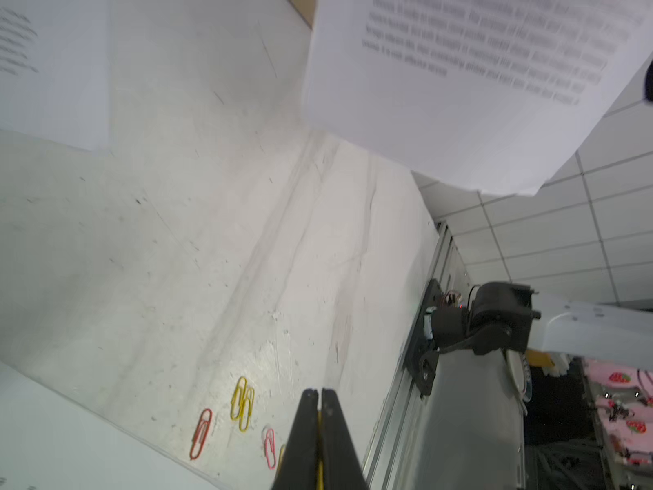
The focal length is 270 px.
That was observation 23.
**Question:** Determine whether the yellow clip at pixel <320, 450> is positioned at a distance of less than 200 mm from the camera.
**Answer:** yep

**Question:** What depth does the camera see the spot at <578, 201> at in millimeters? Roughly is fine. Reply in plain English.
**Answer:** The distance between the lens and the spot at <578, 201> is 531 mm.

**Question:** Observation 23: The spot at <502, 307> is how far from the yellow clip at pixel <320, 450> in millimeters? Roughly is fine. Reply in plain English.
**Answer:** The straight-line distance between the yellow clip at pixel <320, 450> and the spot at <502, 307> is 382 mm.

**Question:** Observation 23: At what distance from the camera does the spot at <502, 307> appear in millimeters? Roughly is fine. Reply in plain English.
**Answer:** From where the picture was taken, the spot at <502, 307> is about 372 mm away.

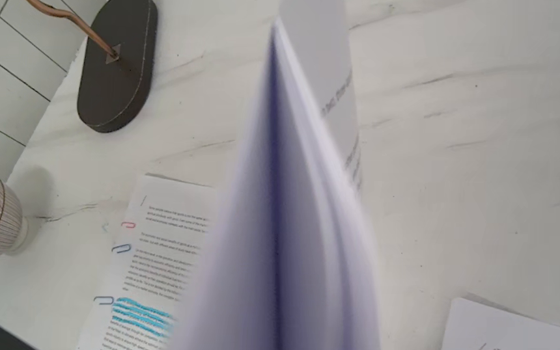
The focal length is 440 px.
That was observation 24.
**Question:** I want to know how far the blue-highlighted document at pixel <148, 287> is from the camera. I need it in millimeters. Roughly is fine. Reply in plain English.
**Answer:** The camera depth at the blue-highlighted document at pixel <148, 287> is 482 mm.

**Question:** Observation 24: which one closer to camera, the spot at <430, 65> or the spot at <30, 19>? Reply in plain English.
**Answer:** The spot at <430, 65> and the spot at <30, 19> differ in depth, and the closer of them is the spot at <430, 65>.

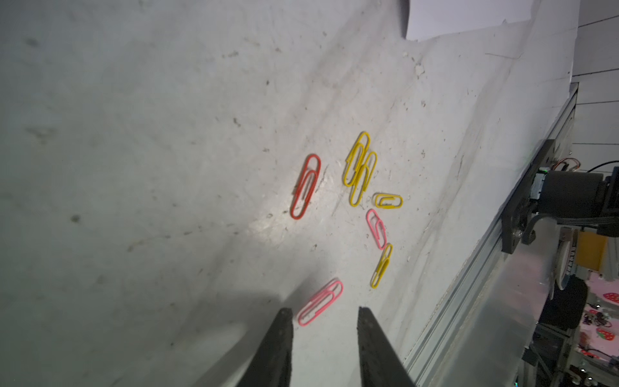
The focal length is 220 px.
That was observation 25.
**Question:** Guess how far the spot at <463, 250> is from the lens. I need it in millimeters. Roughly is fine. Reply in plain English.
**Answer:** Seen from the camera, the spot at <463, 250> lies at a depth of 219 mm.

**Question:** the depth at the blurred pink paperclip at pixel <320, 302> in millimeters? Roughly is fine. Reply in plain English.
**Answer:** The distance between the lens and the blurred pink paperclip at pixel <320, 302> is 112 mm.

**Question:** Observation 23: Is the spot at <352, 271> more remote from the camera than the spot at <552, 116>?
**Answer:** yep

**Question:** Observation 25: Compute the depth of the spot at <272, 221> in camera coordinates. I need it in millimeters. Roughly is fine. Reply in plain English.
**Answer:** Seen from the camera, the spot at <272, 221> lies at a depth of 88 mm.

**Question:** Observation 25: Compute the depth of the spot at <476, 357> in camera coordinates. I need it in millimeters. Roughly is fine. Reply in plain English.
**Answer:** The spot at <476, 357> has a depth from the camera of 309 mm.

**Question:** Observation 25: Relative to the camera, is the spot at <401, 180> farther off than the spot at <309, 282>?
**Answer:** yep

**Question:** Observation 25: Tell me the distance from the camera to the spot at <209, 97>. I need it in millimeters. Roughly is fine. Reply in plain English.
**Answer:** From where the picture was taken, the spot at <209, 97> is about 69 mm away.

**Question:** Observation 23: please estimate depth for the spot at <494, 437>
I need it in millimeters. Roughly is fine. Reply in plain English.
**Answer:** The distance between the lens and the spot at <494, 437> is 634 mm.

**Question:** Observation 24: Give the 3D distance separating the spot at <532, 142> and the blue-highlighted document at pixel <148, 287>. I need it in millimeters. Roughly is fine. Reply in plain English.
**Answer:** In the real scene, the spot at <532, 142> and the blue-highlighted document at pixel <148, 287> are separated by 404 mm, point to point.

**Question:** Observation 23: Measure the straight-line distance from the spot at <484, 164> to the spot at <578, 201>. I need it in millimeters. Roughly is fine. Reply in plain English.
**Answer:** The spot at <578, 201> lies at a distance from the spot at <484, 164> of about 514 mm.

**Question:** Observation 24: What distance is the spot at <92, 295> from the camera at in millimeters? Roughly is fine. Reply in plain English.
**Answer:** The z-distance from the camera to the spot at <92, 295> is 513 mm.

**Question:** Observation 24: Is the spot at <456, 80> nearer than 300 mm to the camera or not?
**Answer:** nope

